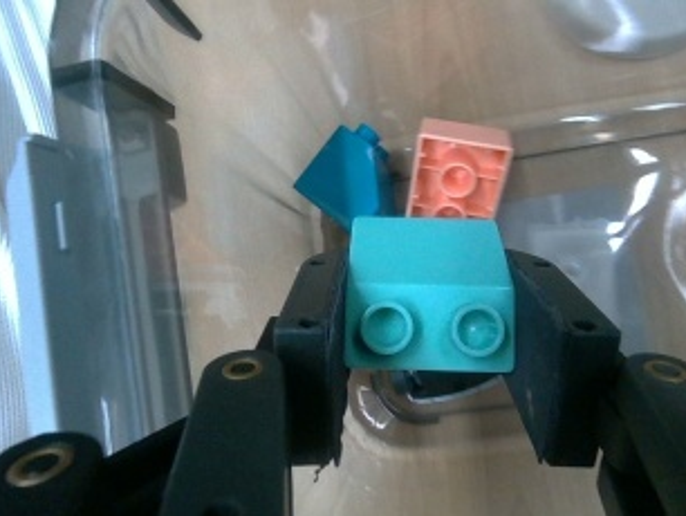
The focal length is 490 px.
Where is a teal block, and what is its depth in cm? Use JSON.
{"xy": [431, 295], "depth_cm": 9.6}
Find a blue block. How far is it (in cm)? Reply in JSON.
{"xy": [348, 176], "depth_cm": 16.9}
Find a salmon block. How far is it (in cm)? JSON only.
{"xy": [458, 169], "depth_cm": 17.0}
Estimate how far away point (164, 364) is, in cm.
9.7
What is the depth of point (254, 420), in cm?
6.1
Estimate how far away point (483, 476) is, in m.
0.20
